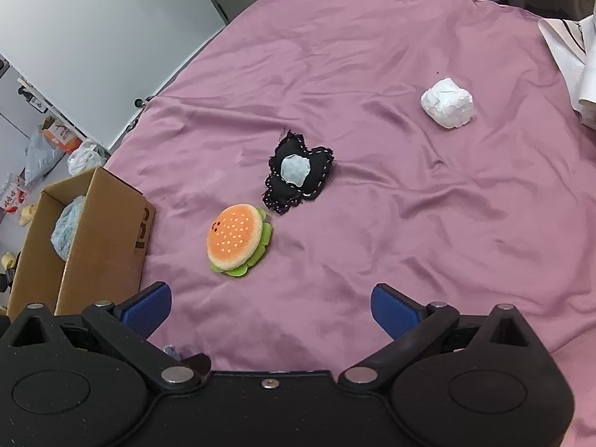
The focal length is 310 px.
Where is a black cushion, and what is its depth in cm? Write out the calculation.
Pixel: (297, 173)
Edges: (277, 211), (308, 149)
Size in the image = √((308 - 277)² + (211 - 149)²) = 69 px
True size ≈ 6.0 cm
Distance = focal length · true size / size in the image = 310 · 6.0 / 69 = 27.0 cm
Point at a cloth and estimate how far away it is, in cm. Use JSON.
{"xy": [408, 227], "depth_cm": 21.1}
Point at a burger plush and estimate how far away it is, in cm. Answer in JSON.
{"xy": [239, 242], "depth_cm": 24.8}
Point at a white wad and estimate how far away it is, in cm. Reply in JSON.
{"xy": [448, 101], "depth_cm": 22.3}
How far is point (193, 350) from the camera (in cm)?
24.6
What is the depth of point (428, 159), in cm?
23.1
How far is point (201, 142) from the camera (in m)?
0.37
